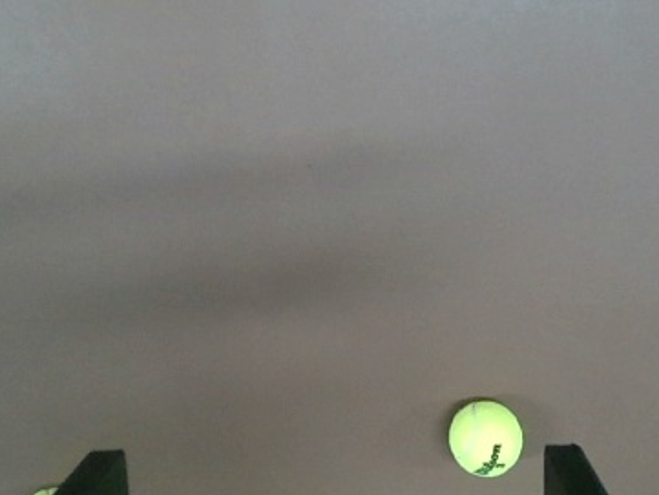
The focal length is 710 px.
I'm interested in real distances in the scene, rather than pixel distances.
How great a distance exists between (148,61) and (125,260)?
0.629 ft

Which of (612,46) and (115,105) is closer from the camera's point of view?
(612,46)

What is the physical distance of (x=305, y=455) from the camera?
737 mm

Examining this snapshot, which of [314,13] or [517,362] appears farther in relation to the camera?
[517,362]

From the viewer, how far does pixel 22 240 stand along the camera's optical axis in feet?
2.306

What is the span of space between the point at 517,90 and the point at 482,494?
40.9cm

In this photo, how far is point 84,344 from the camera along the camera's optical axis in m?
0.729

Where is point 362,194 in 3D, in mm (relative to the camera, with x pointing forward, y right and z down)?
(650, 31, -49)

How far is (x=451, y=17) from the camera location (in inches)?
23.36

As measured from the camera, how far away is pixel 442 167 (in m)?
0.634

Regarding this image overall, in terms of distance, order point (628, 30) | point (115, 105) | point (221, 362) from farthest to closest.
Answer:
point (221, 362), point (115, 105), point (628, 30)

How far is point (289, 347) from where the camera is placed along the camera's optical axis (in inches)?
27.71

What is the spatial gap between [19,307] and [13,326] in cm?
2.1

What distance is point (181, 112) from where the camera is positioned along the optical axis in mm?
647

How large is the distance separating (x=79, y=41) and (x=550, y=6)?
16.43 inches

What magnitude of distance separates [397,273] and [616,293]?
0.680 feet

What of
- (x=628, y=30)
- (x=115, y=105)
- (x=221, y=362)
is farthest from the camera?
(x=221, y=362)

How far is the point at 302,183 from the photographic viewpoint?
654mm

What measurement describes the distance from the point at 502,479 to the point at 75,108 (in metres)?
0.550

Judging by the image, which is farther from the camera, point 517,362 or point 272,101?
point 517,362

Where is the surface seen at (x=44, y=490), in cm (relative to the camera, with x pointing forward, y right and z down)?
(77.4, -29.5, 25.1)

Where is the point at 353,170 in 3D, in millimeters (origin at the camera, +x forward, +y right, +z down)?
(644, 22, -71)

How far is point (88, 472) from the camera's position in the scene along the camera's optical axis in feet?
0.489
